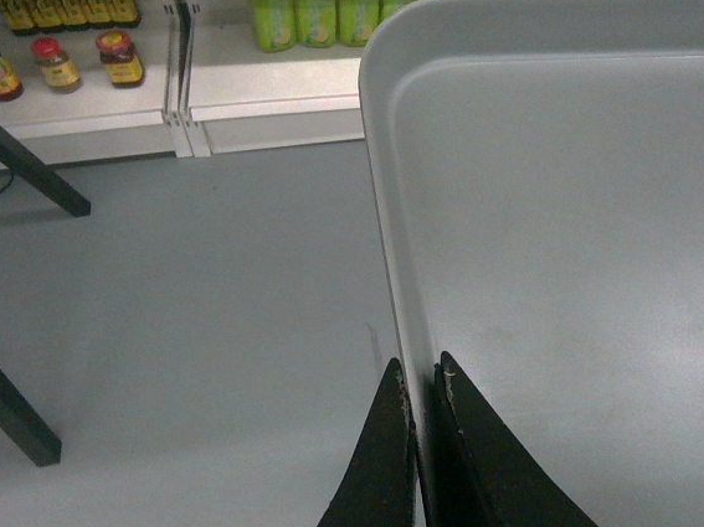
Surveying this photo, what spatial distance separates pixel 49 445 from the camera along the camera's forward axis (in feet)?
2.911

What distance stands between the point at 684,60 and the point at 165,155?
1.334 m

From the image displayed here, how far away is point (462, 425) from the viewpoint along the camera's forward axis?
76 mm

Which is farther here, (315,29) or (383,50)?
(315,29)

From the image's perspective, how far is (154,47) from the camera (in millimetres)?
1291

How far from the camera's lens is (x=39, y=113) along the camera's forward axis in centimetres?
114.7

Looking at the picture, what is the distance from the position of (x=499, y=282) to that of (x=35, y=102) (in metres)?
1.350

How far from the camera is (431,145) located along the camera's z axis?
134mm

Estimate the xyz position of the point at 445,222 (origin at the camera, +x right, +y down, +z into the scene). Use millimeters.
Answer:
(23, -10, 122)

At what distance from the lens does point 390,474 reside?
0.068m

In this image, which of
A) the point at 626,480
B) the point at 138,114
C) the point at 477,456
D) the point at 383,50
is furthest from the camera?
the point at 138,114

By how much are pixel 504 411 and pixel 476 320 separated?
0.020 metres

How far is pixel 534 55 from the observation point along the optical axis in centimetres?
15.0

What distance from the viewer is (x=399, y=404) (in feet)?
0.263

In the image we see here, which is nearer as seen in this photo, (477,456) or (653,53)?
(477,456)

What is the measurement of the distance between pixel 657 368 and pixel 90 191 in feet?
4.498

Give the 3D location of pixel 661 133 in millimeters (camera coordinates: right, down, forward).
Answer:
(88, -37, 138)

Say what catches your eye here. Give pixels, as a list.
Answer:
- smooth grey floor [190, 300]
